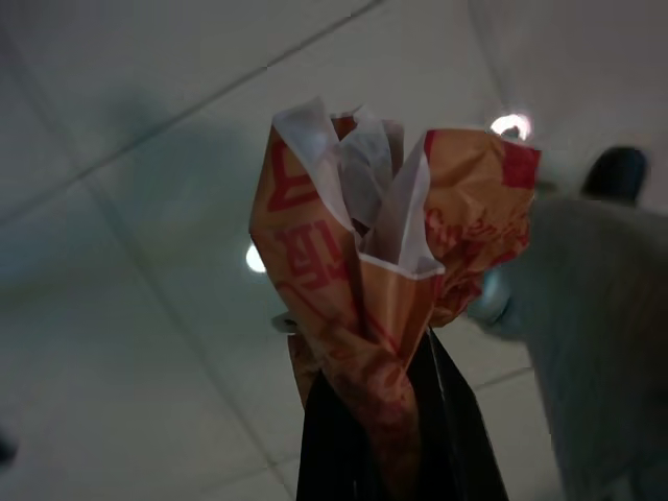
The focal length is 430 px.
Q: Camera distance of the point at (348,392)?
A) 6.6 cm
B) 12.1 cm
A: A) 6.6 cm
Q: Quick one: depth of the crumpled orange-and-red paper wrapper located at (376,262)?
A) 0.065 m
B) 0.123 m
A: A) 0.065 m
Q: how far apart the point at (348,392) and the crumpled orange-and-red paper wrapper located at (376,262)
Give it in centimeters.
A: 2.1 cm
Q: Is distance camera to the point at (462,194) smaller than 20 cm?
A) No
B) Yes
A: B) Yes
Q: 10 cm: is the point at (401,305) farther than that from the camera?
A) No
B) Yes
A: A) No
